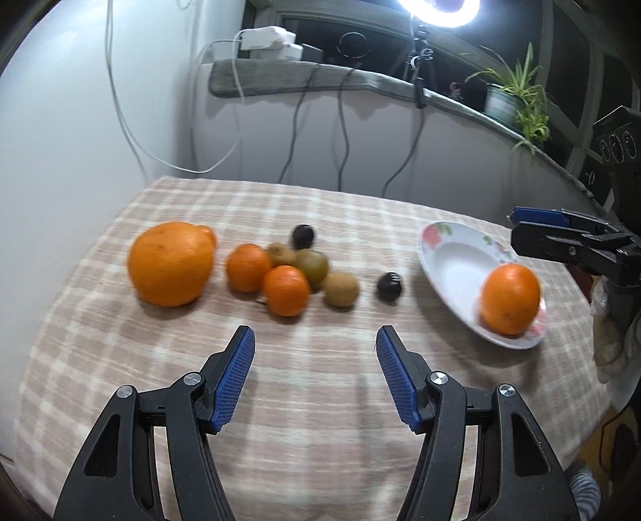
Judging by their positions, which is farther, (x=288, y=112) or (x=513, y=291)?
(x=288, y=112)

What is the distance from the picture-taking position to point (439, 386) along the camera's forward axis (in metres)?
0.070

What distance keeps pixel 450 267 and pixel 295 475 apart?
0.250 m

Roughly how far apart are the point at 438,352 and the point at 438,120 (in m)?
0.482

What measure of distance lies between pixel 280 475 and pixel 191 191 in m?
0.338

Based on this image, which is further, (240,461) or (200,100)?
(200,100)

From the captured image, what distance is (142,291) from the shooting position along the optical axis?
0.479 feet

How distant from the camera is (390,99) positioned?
396 millimetres

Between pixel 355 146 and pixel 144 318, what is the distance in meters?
0.483

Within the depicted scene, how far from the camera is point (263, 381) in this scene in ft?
0.471

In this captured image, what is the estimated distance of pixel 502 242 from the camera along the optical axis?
339 millimetres

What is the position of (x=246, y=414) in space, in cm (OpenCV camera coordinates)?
(-4.2, 8.9, 12.5)

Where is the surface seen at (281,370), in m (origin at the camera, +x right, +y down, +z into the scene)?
(-0.023, 0.068, 0.152)

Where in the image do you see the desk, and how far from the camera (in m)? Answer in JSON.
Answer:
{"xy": [321, 400], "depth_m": 0.140}

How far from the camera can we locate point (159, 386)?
124 millimetres

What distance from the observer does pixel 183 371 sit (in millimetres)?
136

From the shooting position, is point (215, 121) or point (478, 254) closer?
point (478, 254)

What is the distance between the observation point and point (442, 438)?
0.049 m
